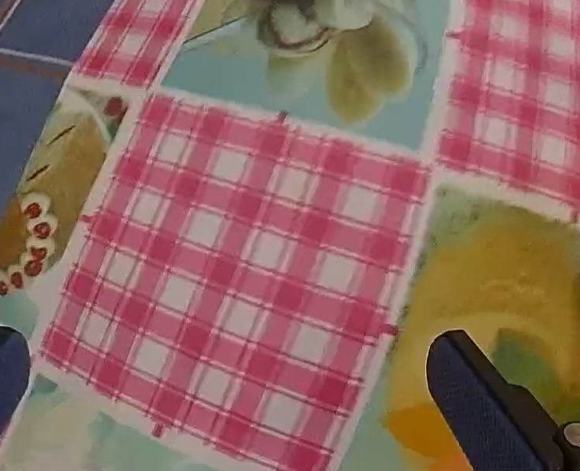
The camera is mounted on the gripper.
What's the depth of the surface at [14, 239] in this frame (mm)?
186 mm
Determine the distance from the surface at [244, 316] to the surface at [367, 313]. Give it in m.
0.043 m
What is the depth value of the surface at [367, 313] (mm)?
163 mm
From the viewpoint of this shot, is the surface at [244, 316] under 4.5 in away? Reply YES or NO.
NO
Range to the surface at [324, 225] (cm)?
17.2 cm
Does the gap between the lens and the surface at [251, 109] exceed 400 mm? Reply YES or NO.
NO
